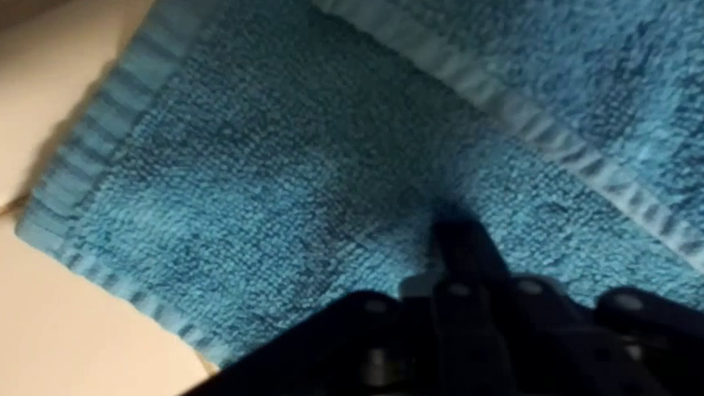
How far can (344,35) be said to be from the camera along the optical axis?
0.151 m

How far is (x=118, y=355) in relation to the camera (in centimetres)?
18.7

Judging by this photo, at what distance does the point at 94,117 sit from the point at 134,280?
0.164 feet

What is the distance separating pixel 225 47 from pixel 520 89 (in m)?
0.074

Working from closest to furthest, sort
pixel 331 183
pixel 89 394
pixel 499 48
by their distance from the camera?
pixel 499 48 → pixel 331 183 → pixel 89 394

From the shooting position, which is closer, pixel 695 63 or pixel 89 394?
pixel 695 63

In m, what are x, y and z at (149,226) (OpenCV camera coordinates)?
(-0.058, 0.008, 0.172)

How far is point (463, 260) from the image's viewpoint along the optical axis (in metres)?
0.143

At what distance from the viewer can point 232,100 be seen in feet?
0.521

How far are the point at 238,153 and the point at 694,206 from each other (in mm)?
120

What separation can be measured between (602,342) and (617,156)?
6.7 cm

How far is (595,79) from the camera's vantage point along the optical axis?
147 millimetres

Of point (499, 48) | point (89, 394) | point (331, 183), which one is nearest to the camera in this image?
point (499, 48)

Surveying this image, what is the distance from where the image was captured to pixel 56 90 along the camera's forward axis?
159 mm

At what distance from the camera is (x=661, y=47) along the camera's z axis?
143 millimetres

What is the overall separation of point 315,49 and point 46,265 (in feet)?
0.333

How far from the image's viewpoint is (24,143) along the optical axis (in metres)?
0.164

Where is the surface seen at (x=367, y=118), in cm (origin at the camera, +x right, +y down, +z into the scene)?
(0.4, -2.1, 16.0)

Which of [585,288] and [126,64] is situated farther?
[585,288]

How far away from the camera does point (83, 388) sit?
19.1 cm

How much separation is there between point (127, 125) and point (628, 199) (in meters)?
0.133

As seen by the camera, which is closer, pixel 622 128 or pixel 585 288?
pixel 622 128

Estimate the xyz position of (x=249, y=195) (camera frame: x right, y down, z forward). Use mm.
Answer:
(-29, -1, 168)
